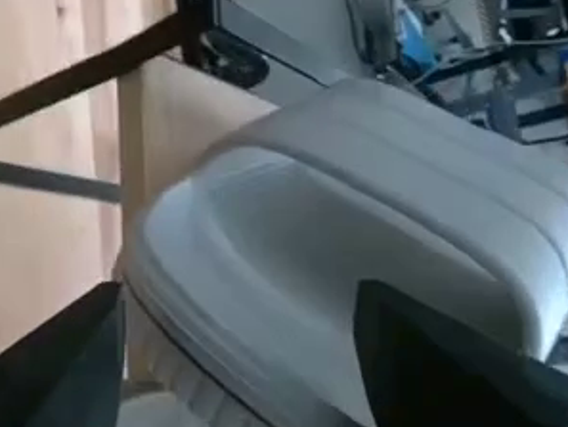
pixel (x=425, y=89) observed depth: 131.4 inches
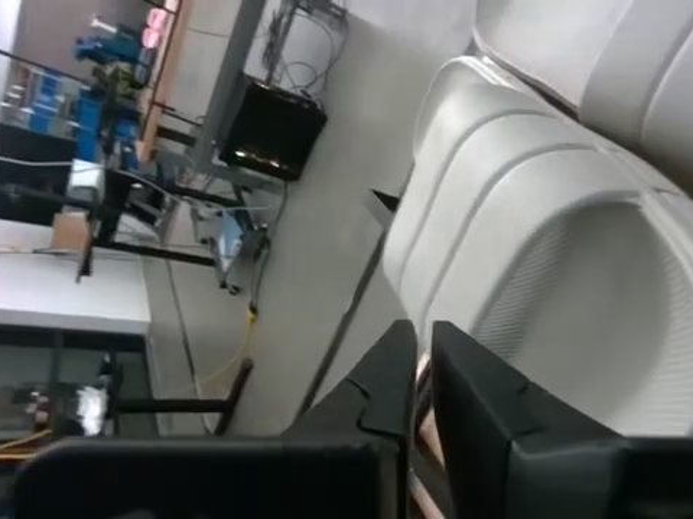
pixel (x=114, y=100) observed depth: 107.5 inches
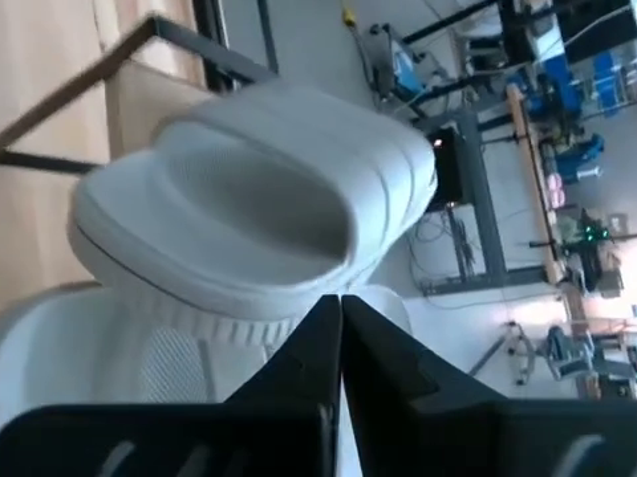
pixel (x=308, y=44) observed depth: 96.2 inches
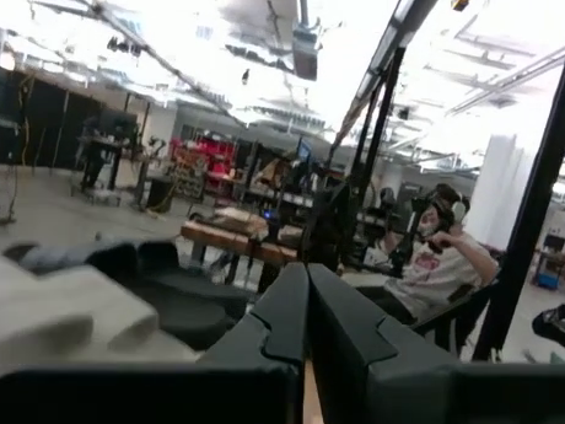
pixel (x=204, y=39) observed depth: 214.4 inches
